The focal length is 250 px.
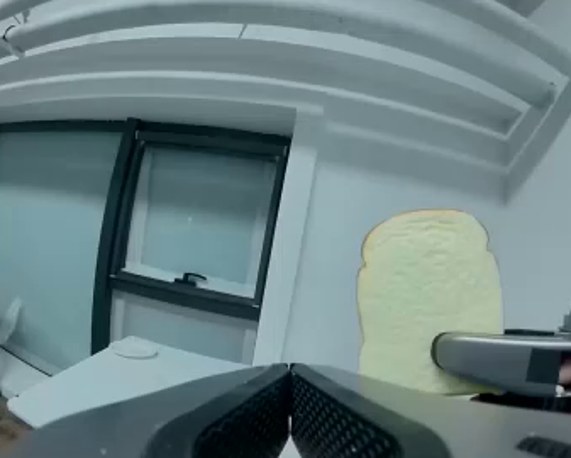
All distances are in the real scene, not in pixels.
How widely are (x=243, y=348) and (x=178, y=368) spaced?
528mm

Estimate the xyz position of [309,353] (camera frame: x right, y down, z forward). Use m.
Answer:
(0.092, 0.484, 0.927)

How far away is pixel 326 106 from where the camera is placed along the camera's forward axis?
0.97 m

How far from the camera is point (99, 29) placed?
0.78m

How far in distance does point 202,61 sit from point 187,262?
38.77 inches

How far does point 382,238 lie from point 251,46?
1.08 m

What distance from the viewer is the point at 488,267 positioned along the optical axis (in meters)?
0.15

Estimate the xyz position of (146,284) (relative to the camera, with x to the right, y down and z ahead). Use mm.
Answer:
(-719, 282, 1211)

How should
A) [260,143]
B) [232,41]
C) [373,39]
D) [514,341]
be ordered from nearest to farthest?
[514,341] < [373,39] < [232,41] < [260,143]

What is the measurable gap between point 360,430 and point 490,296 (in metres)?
0.14

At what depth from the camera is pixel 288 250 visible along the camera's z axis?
936 millimetres

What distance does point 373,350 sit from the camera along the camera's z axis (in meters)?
0.16

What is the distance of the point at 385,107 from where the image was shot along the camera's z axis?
3.287 ft

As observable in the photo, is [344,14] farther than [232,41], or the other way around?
[232,41]

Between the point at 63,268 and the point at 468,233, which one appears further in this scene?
the point at 63,268

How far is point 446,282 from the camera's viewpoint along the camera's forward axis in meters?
0.16

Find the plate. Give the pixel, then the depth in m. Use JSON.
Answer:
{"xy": [136, 348], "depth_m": 0.830}

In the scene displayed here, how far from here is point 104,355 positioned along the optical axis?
2.381 feet
